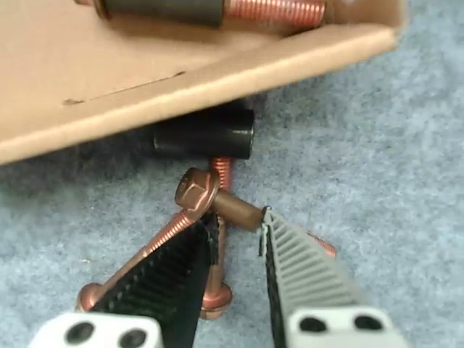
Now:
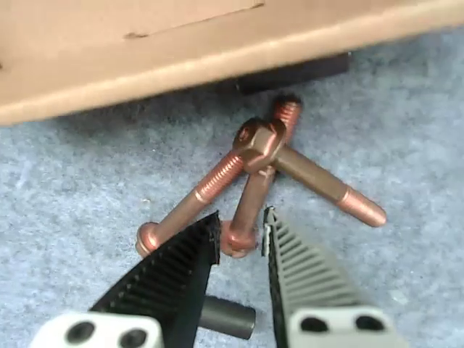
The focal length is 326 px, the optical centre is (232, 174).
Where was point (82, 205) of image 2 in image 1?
[19, 271]
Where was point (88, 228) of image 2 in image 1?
[25, 296]
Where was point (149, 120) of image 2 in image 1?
[87, 178]
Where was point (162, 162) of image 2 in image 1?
[101, 219]
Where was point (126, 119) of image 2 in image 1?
[65, 178]
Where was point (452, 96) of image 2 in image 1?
[354, 144]
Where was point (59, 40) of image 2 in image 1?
[2, 107]
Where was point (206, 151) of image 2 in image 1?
[144, 206]
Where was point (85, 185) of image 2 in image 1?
[23, 248]
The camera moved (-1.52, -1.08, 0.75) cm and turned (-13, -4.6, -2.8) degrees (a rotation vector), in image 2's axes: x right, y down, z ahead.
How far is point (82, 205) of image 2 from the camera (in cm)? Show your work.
Match in image 1: (19, 271)
Lens distortion: small
Without the rotation = (19, 271) rotated by (13, 4.6, 2.8) degrees = (59, 183)
Disparity in x = 59 − 82 = -23 px
Pixels from centre = 59 − 232 = -173 px
Depth = (focal length × move right − pixels from centre × move ahead) / disparity = (326 × (-1.52) − (-173) × 0.75) / (-23) = (-495.52 − (-129.75)) / (-23) = -365.77 / (-23) = 15.9 cm
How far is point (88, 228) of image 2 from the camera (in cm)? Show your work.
Match in image 1: (25, 296)
Lens distortion: small
Without the rotation = (25, 296) rotated by (13, 4.6, 2.8) degrees = (66, 205)
Disparity in y = 205 − 228 = -23 px
Pixels from centre = 205 − 174 = 31 px
Depth = (focal length × move down − pixels from centre × move ahead) / disparity = (326 × (-1.08) − 31 × 0.75) / (-23) = (-352.08 − 23.25) / (-23) = -375.33 / (-23) = 16.3 cm
